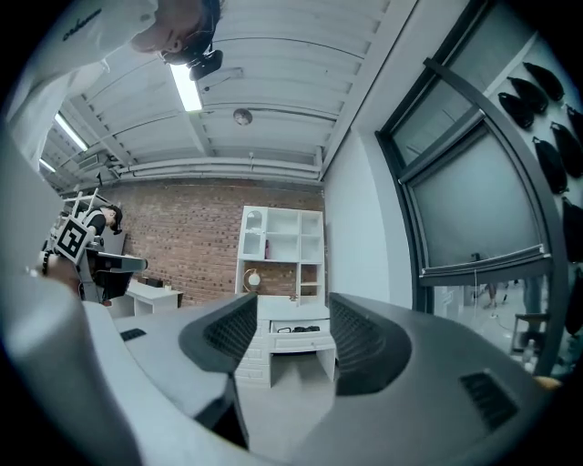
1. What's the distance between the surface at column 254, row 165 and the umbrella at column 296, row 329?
About 2.05m
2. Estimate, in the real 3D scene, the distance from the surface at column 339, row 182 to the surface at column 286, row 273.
About 1.41m
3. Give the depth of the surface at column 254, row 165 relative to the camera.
About 1.85m
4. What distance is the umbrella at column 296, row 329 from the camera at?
About 1.00m
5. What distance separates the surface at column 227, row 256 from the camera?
About 1.78m
